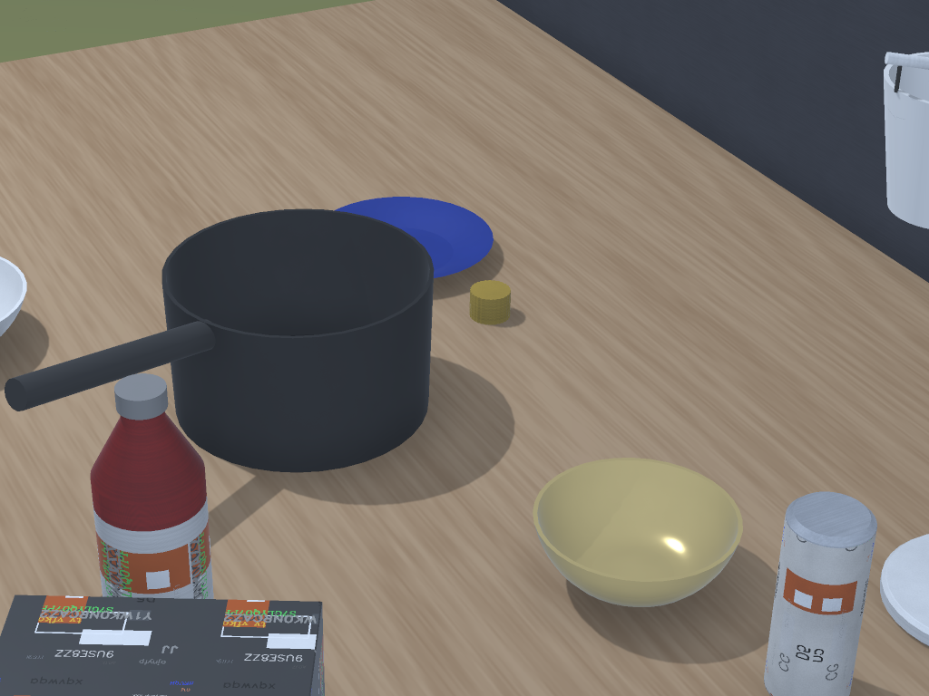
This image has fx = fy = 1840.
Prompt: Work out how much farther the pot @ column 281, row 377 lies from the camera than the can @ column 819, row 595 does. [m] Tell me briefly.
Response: Around 0.22 m deeper.

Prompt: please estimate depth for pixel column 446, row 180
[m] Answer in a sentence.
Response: It's 1.76 m away.

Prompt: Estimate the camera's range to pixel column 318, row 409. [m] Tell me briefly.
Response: Roughly 1.31 m.

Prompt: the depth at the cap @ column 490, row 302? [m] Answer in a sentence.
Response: The camera is 1.51 m from the cap @ column 490, row 302.

